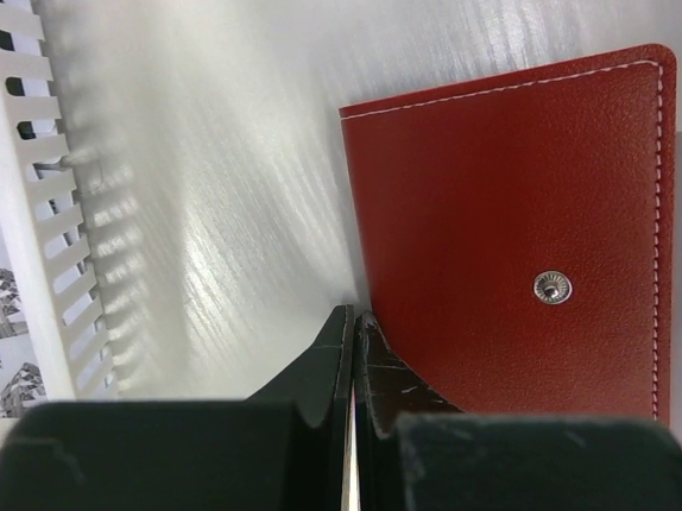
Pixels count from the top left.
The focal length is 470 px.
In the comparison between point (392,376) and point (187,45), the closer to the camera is point (392,376).
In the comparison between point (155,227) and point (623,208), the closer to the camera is point (623,208).
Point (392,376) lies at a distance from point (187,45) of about 10.1cm.
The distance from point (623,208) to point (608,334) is 3.5cm.
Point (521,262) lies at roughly 12.5cm from the camera.
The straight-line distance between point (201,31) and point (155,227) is 5.7cm.
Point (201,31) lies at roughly 12.4cm from the camera.
